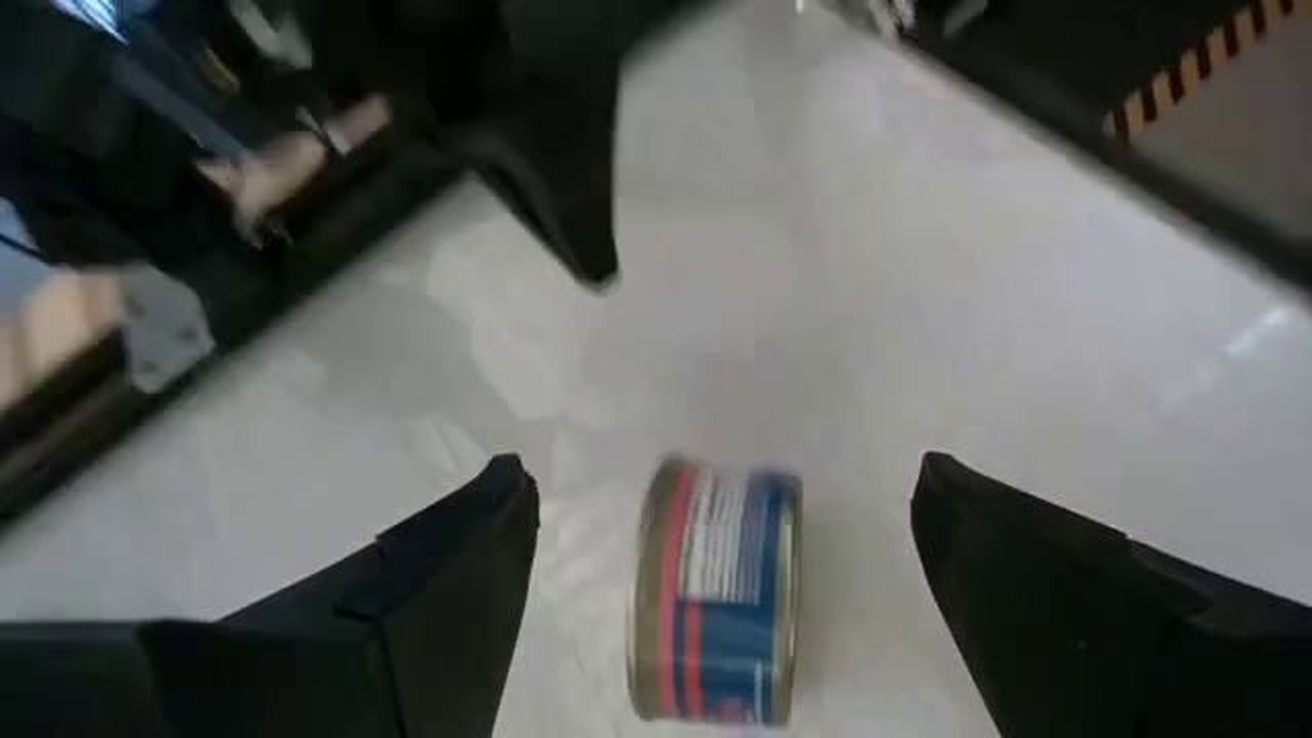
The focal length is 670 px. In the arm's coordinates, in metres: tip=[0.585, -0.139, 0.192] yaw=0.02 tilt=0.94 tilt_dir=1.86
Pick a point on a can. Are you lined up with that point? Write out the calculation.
Can: pixel (712, 611)
Spot straight below the gripper: (844, 642)
Gap right in the image ≈ -0.025 m
Gap up in the image ≈ -0.003 m
Image right, in the arm's axes = (cos(yaw), sin(yaw)) = (cos(0.02), sin(0.02)) = (1.000, 0.020)
Image up, in the arm's axes = (-sin(yaw), cos(yaw)) = (-0.020, 1.000)
Move = gap right × image right + gap up × image up = -0.025 × (1.000, 0.020) + (-0.003) × (-0.020, 1.000) = (-0.025, -0.004) m
Target = tip + move = (0.585, -0.139) + (-0.025, -0.004) = (0.560, -0.143) m
Distance to move = √((-0.025)² + (-0.004)²) = 0.025 m
Lined up (within 0.02 m)? 0.025 ≥ 0.02, so no
